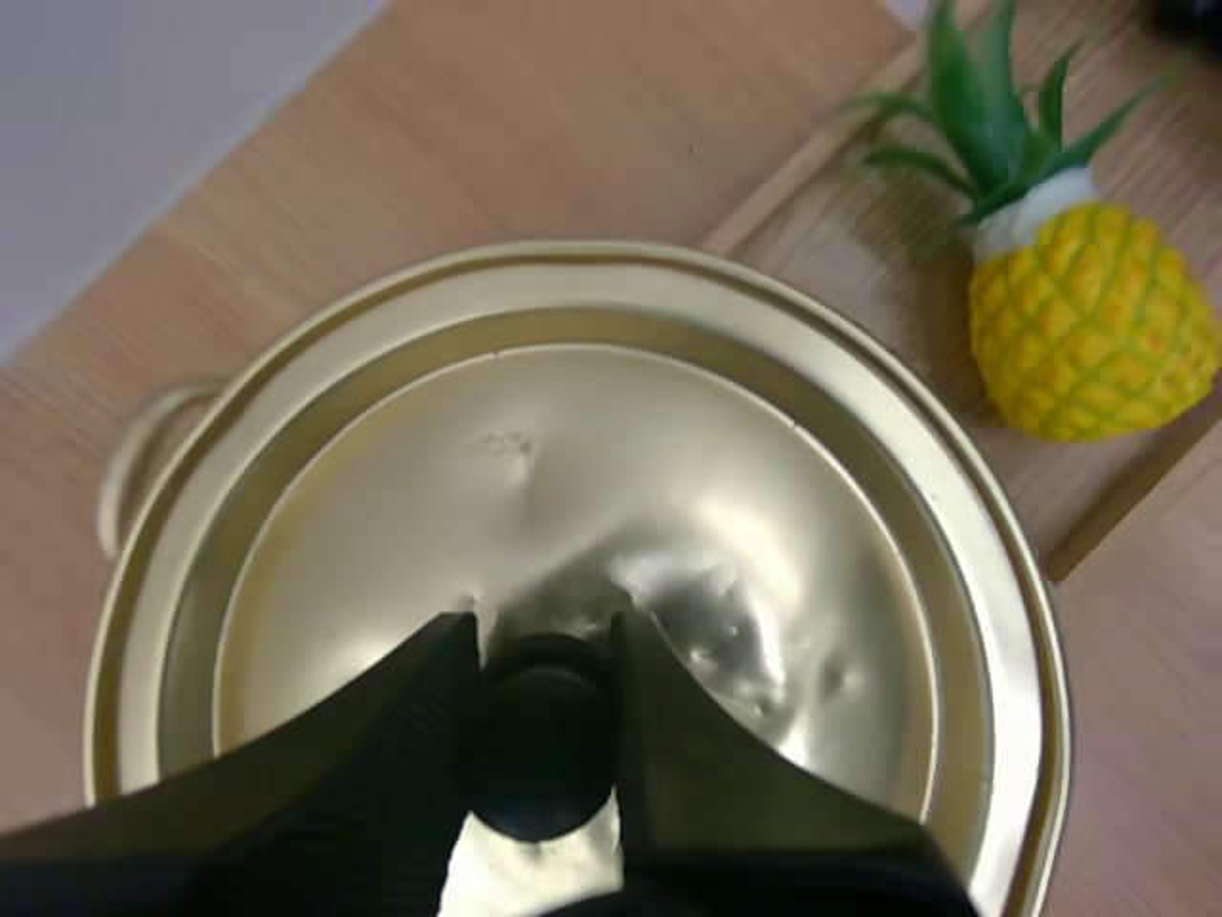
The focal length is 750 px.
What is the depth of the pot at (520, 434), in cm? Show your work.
Physical span ~ 20.4 cm
Opposite edges: (104, 487), (1051, 609)
Span in the image = sqrt((1051 - 104)**2 + (609 - 487)**2) = 955 px
Depth = focal length * physical span / span in the image = 750 * 20.4 / 955 = 16.0 cm
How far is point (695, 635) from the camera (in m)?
0.151
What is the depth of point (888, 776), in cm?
15.0
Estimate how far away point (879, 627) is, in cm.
15.1
